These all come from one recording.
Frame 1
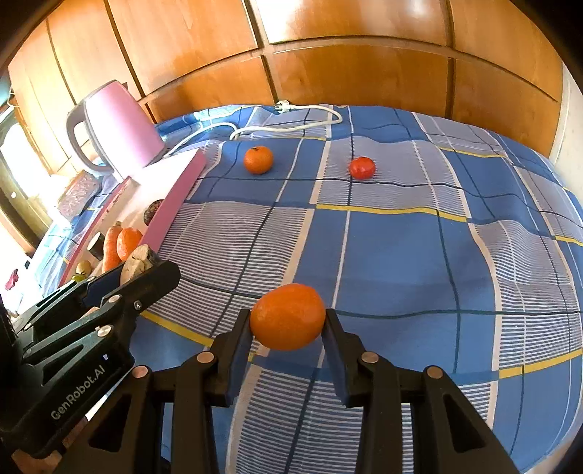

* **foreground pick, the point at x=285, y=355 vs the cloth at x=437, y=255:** the point at x=285, y=355
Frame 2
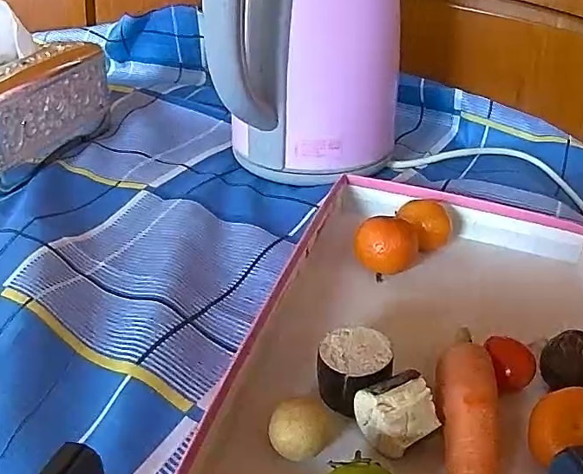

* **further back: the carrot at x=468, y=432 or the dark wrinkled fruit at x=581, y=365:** the dark wrinkled fruit
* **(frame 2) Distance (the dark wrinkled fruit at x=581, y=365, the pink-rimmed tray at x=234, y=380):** 17.1 cm
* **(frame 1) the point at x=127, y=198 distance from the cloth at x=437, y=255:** 47.4 cm
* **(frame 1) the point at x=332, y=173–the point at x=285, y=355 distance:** 20.5 cm
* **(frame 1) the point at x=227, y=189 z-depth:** 26.8 cm
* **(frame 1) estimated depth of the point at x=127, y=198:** 33.5 cm
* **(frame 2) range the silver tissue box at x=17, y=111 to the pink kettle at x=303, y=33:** 25.5 cm
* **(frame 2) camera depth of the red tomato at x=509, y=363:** 23.8 cm
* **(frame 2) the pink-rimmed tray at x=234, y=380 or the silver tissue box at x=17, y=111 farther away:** the silver tissue box
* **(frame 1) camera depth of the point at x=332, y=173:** 25.0 cm
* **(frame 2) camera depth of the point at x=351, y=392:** 22.3 cm
